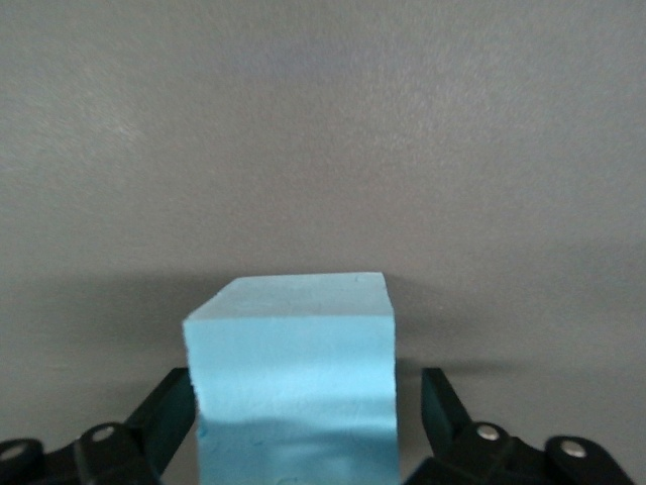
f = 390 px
As seen in the photo, which lies farther from the camera: the spot at pixel (554, 208) or the blue block at (293, 384)?
Answer: The spot at pixel (554, 208).
the depth at the spot at pixel (595, 60)?
Answer: 15.2cm.
What's the range from the camera to the spot at pixel (593, 161)?
Answer: 15.6cm.
If I'm looking through this camera, how far away is the spot at pixel (514, 399)?
Answer: 16.9cm.
What distance is the spot at pixel (534, 365) from the camera at?
Answer: 16.7cm.
i need the depth for the spot at pixel (458, 66)
Answer: 15.4cm.
Checking: how far is the spot at pixel (581, 265) from my camera right now?
Answer: 16.1cm.
Estimate the true distance between the blue block at (293, 384) and the spot at pixel (458, 66).
Answer: 13.4cm.
